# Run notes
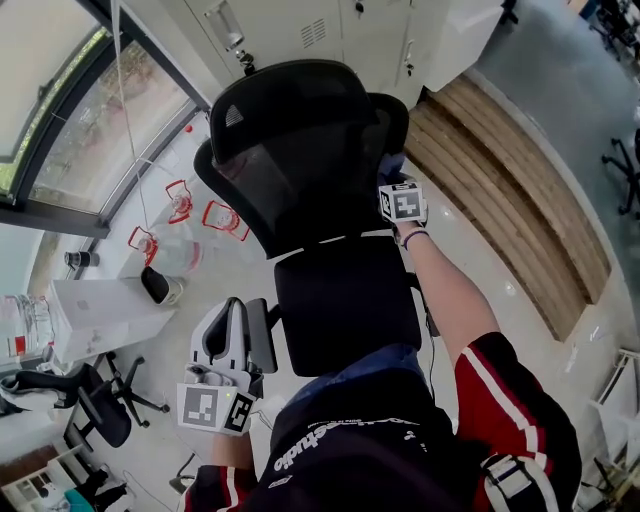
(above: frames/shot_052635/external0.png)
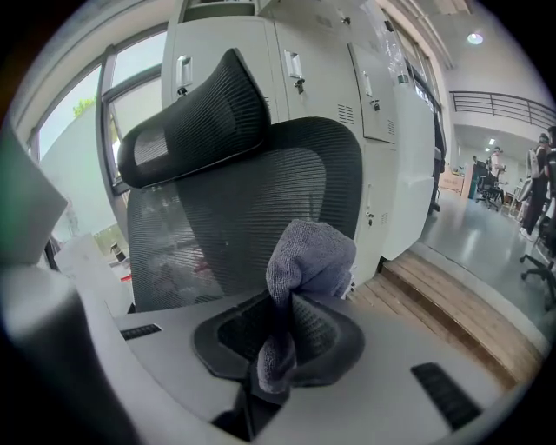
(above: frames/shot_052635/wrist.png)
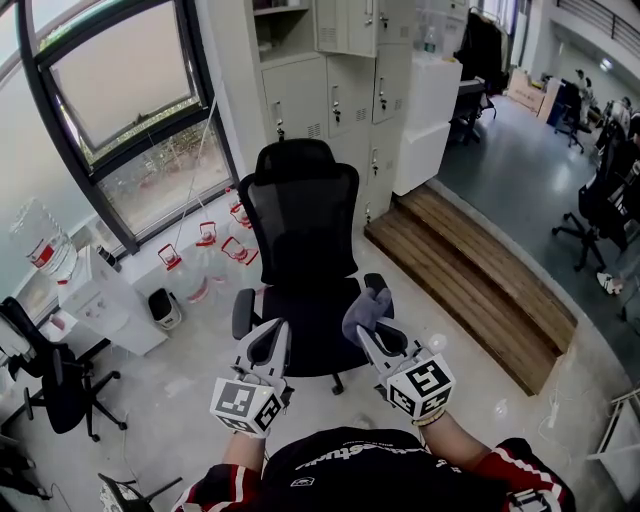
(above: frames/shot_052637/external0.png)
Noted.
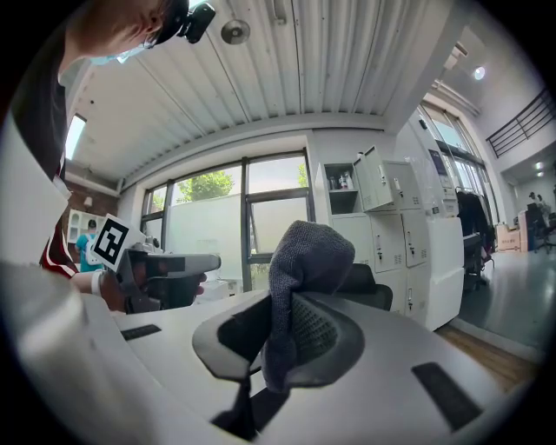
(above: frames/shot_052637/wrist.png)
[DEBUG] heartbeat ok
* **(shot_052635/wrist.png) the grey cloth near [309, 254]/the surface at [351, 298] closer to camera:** The grey cloth near [309, 254].
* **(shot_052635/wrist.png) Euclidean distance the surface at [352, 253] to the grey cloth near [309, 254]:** 1.5 in.
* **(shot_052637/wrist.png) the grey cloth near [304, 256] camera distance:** 3.8 in.
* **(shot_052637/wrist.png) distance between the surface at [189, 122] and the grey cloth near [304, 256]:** 96.3 in.
